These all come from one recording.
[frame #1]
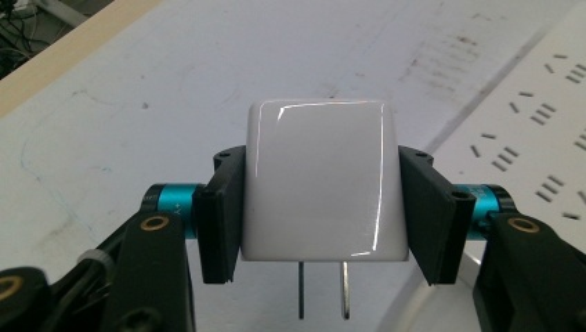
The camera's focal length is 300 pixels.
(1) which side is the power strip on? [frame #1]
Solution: Right
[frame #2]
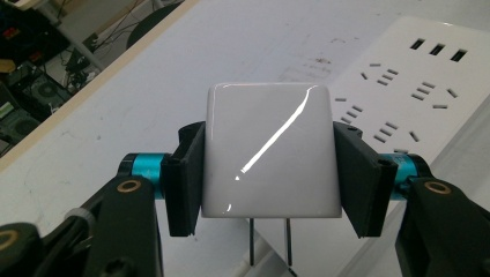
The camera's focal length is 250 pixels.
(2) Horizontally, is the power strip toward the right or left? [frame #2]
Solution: Right
